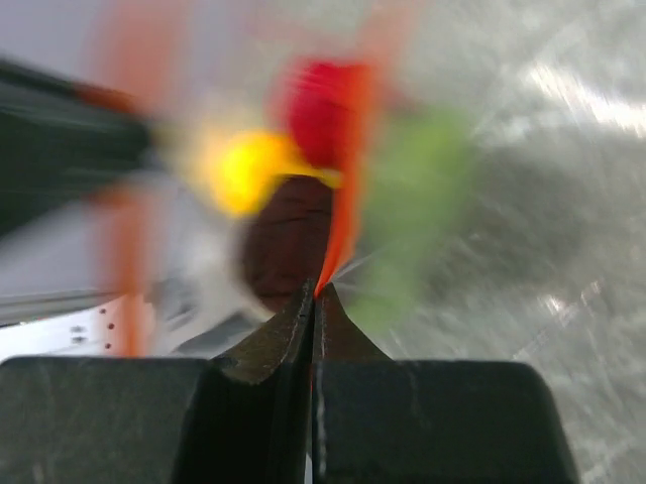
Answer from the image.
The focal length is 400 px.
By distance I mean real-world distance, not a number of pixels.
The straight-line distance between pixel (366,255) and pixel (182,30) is 39.2 cm.
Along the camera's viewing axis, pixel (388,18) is 37.8 cm out.
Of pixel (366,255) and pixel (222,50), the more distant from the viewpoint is pixel (222,50).
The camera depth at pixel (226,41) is 55.6 cm.
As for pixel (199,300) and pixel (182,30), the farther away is pixel (182,30).
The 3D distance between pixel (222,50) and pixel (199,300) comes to 36.5 cm.
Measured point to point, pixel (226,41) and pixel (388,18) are 27.8 cm apart.
